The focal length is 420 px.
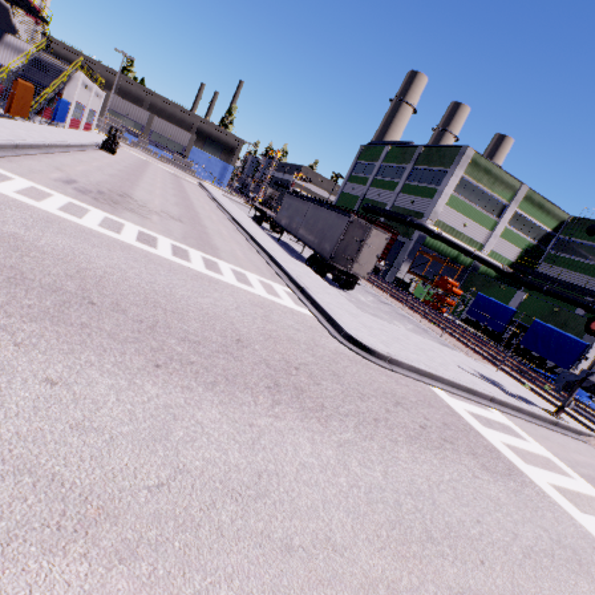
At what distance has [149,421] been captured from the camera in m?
4.46

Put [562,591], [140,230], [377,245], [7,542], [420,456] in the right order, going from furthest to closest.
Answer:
[377,245]
[140,230]
[420,456]
[562,591]
[7,542]

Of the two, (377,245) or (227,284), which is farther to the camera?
(377,245)

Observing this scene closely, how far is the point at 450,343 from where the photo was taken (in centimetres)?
2249

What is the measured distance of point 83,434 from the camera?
12.4 ft

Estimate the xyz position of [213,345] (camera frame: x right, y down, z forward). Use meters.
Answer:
(-1.50, 0.87, 7.35)

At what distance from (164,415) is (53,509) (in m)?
1.81

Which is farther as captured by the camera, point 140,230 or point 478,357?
point 478,357

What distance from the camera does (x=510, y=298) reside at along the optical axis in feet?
139

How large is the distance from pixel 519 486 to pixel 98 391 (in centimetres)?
768

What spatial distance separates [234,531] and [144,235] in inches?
437

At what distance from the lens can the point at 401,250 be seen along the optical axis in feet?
153

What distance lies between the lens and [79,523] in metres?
2.92

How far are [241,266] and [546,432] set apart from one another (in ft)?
38.2

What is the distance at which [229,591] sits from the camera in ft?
9.82

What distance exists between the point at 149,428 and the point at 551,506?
297 inches

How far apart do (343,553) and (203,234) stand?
654 inches

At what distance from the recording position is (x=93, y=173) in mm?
20883

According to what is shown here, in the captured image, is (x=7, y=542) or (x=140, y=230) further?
(x=140, y=230)

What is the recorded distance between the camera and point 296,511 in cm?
423

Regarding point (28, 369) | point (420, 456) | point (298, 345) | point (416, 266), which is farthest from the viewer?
point (416, 266)

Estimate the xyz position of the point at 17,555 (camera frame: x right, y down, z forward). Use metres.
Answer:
(-1.79, 1.66, 2.50)

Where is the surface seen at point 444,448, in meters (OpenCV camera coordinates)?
(2.75, 2.87, 8.01)
